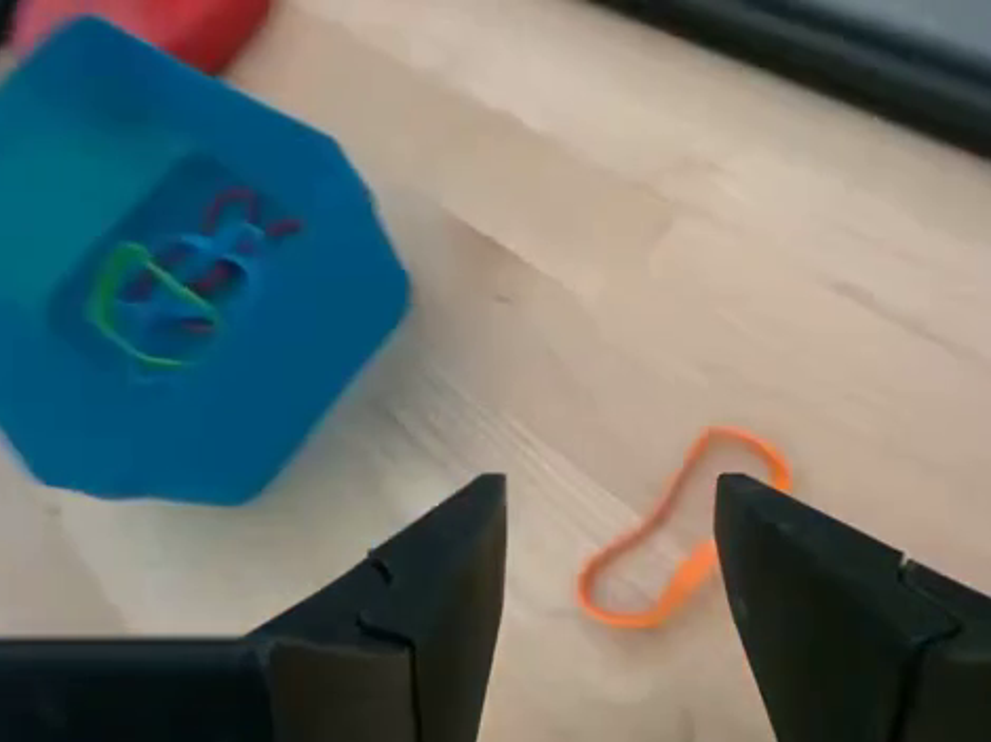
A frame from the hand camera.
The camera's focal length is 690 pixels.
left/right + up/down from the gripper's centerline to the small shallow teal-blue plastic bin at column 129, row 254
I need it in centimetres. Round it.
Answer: 20 cm left, then 0 cm up
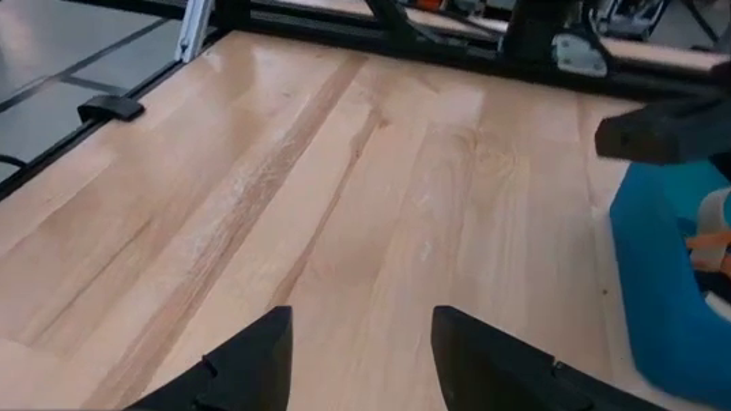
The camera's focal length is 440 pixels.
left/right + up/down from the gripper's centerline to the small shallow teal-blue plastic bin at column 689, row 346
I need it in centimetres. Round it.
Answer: 17 cm right, then 6 cm down
